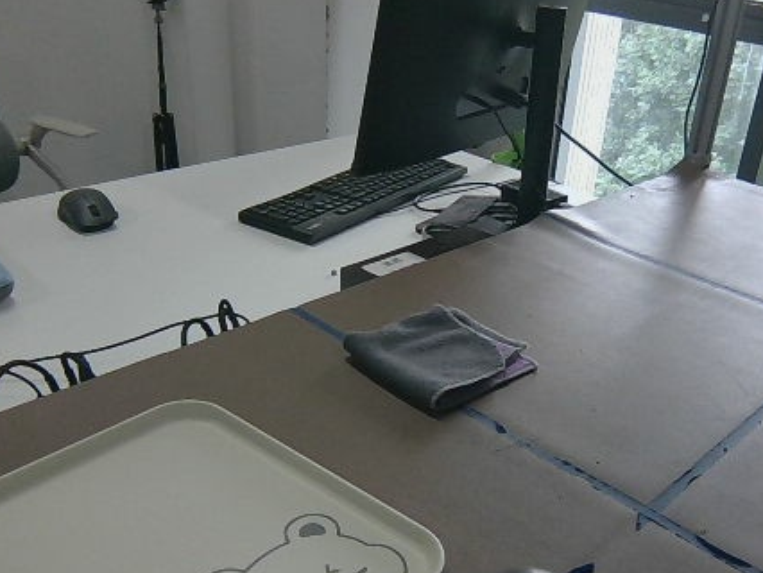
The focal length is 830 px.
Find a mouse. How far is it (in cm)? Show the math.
Pixel: (85, 208)
Opposite edges: (70, 227), (103, 194)
Size in pixels = √((103 − 70)² + (227 − 194)²) = 47 px
Physical size ≈ 6.9 cm
Depth = focal length × physical size ÷ size in pixels = 830 × 6.9 ÷ 47 = 121.9 cm
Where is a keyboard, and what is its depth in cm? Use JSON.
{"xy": [350, 196], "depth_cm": 131.7}
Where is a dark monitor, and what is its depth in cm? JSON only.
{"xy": [470, 24], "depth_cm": 105.5}
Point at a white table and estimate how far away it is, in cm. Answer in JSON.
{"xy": [162, 265], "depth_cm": 108.8}
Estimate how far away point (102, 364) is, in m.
0.87
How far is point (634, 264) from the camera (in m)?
0.96
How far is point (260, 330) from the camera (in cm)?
75.8
